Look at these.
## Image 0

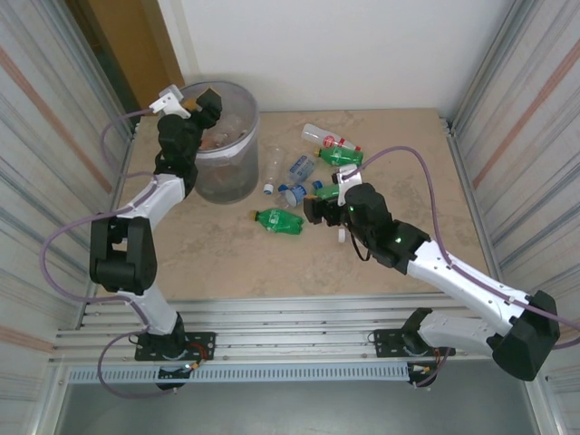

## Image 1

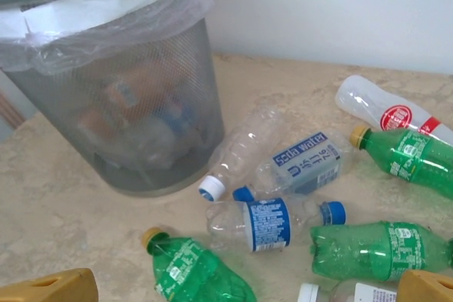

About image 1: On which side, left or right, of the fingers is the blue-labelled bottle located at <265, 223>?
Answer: Right
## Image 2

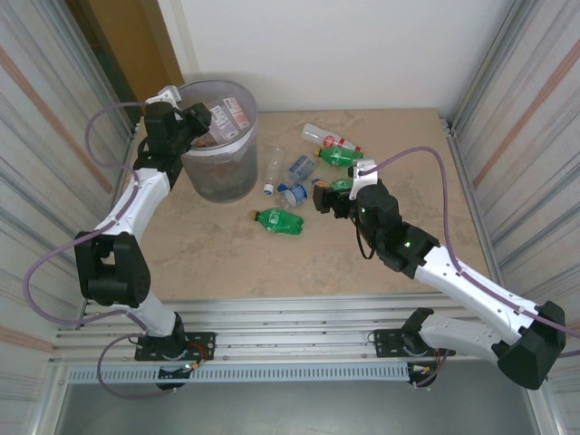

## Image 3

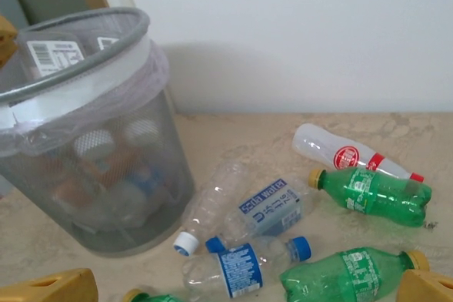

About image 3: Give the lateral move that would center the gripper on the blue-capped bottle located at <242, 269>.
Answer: Left by 0.5 cm
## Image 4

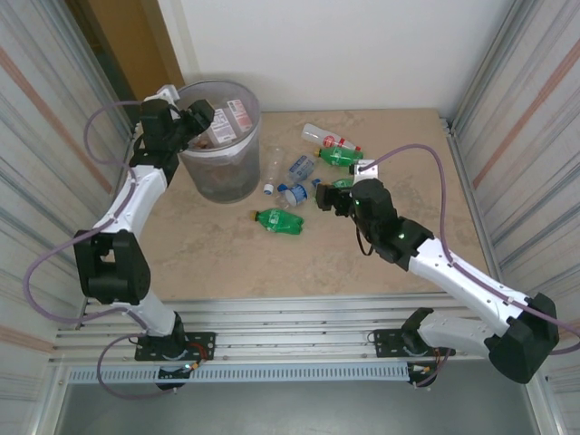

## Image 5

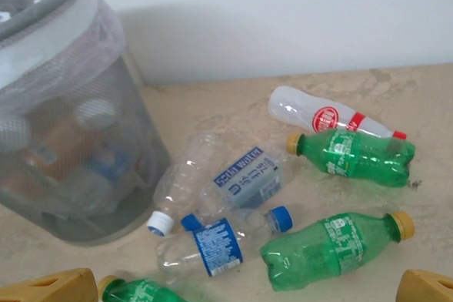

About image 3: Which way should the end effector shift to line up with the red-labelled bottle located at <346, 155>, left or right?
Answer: Right
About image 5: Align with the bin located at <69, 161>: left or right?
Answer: Left
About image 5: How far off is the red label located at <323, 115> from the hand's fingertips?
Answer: Approx. 38.1 cm
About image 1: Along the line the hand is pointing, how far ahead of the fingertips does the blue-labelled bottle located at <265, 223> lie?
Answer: Approx. 19.4 cm
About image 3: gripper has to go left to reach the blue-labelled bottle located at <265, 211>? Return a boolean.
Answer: False
